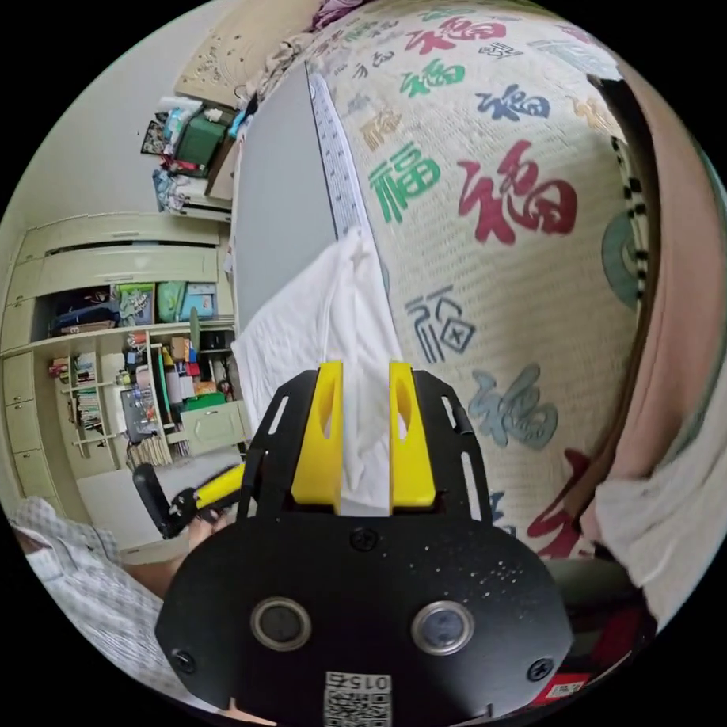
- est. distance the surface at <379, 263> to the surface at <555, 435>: 294 mm
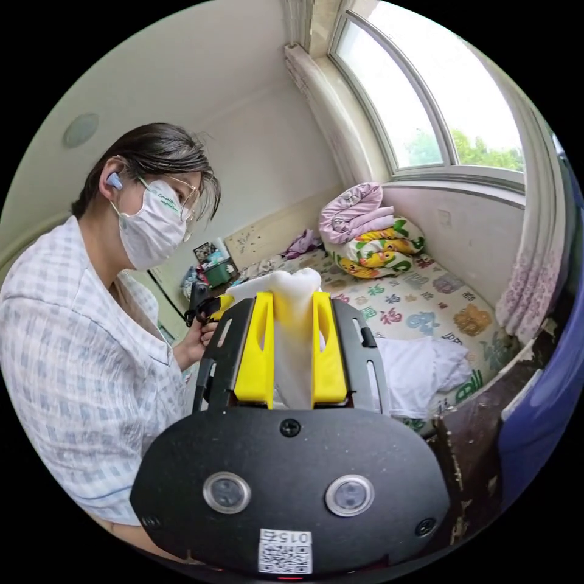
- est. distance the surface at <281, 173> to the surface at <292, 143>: 465 mm
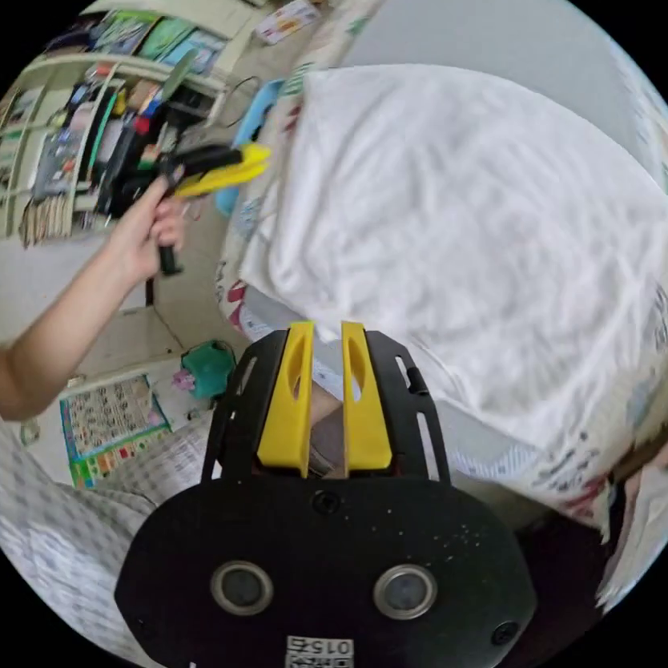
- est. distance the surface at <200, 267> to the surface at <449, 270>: 1770 mm
